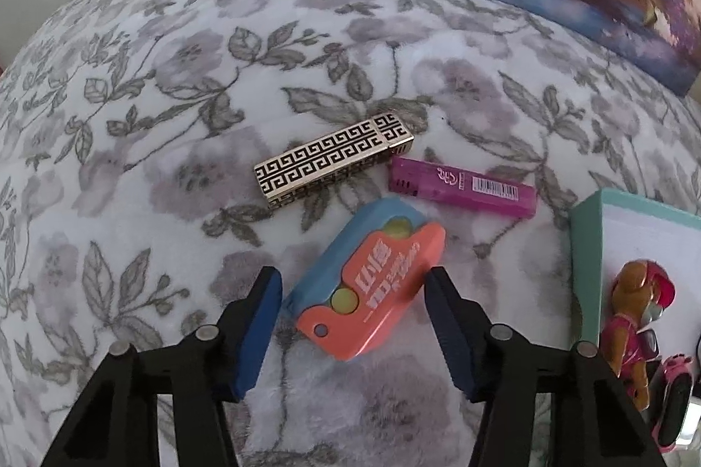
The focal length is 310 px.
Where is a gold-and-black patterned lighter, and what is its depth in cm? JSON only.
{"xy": [334, 163], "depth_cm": 14.7}
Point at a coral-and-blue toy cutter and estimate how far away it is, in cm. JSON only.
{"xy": [367, 286], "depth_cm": 11.7}
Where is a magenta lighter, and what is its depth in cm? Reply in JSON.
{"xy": [463, 191], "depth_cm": 14.6}
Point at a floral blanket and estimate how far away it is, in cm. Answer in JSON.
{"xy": [150, 150], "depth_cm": 16.6}
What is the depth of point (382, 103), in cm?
17.6
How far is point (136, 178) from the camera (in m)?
0.157
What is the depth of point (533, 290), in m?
0.134
